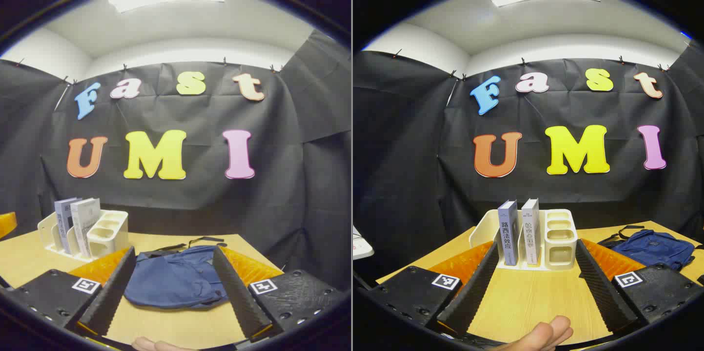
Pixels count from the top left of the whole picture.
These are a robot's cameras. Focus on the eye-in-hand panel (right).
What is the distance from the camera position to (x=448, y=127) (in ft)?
2.97

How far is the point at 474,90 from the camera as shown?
925 millimetres

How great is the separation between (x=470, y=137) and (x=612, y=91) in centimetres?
96.1

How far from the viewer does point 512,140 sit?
85.0 centimetres

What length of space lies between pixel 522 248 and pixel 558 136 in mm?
646

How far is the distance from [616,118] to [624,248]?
0.76 metres

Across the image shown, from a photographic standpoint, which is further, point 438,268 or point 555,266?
point 555,266

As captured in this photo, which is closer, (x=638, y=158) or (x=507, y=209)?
(x=507, y=209)

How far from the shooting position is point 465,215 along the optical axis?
0.87 m

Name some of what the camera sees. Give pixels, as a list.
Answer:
- white bookshelf (561,237)
- table (530,307)

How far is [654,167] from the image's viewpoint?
2.057 ft

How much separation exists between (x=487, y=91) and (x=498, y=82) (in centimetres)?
10.9

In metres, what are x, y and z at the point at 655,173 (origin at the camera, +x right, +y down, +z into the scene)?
(0.688, -0.017, 0.633)

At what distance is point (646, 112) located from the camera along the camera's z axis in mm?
653

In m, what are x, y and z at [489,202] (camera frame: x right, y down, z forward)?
(-0.224, 0.176, 0.841)

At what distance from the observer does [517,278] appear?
1.170 ft

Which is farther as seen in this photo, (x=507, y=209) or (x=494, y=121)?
(x=494, y=121)

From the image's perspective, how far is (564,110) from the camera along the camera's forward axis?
2.630ft
